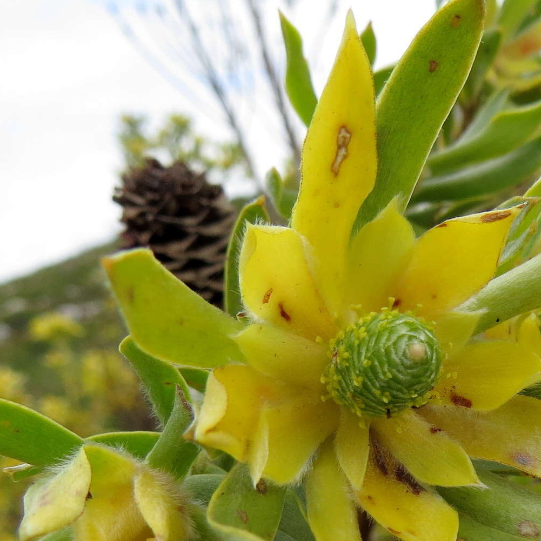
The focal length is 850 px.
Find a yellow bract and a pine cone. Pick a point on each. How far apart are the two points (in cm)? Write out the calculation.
Yellow bract: at (339, 164), depth ≈ 12.7 cm
Pine cone: at (178, 222), depth ≈ 20.7 cm
Gap across the image ≈ 3.9 cm
Depth gap = 20.7 - 12.7 = 8.0 cm
Total distance = √(gap across the image² + depth gap²) = √(3.9² + 8.0²) = 8.9 cm
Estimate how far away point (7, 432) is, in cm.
13.3
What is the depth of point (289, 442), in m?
0.130
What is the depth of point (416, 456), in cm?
13.6
